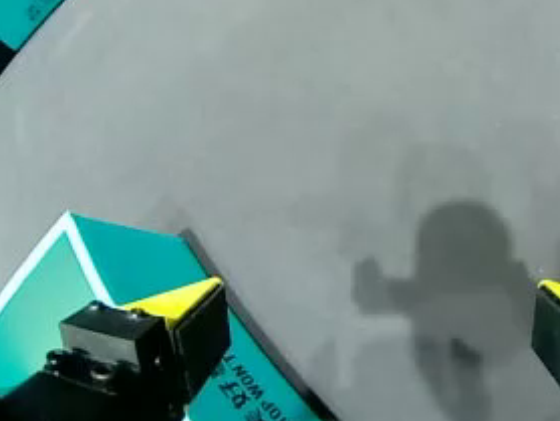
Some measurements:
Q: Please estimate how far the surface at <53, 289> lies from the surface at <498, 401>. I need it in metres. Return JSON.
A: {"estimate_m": 0.319}
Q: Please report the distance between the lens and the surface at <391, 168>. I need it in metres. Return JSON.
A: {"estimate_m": 0.323}
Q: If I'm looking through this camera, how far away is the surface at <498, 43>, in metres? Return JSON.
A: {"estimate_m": 0.305}
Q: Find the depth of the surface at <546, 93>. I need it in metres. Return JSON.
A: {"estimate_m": 0.287}
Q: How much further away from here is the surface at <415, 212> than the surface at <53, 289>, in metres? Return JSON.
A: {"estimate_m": 0.069}
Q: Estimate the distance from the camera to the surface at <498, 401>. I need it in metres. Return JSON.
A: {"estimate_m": 0.274}
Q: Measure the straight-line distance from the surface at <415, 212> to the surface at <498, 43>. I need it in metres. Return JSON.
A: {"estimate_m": 0.163}
